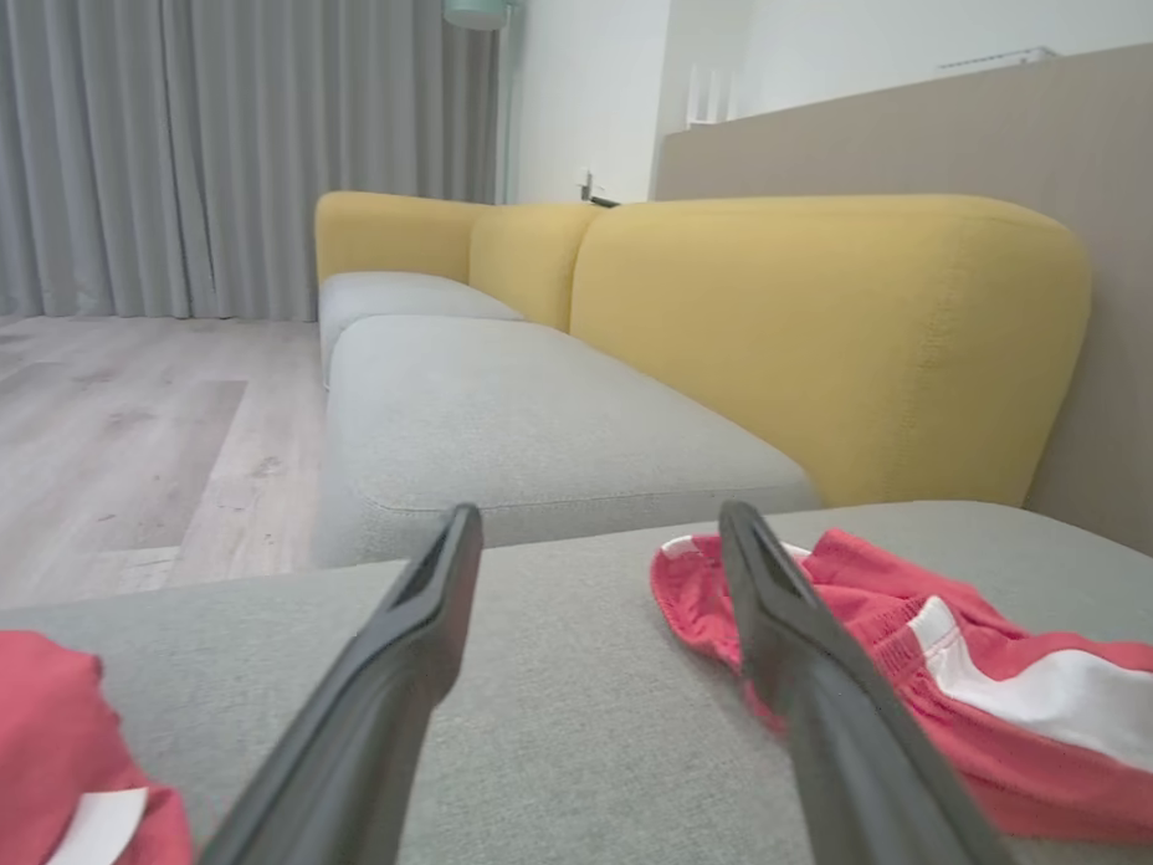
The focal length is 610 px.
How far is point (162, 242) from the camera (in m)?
2.85
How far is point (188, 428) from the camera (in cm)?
158.5
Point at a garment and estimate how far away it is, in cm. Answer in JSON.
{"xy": [1111, 747], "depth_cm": 20.5}
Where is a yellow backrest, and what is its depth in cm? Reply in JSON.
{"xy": [862, 321], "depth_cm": 75.5}
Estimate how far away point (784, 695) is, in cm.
8.0
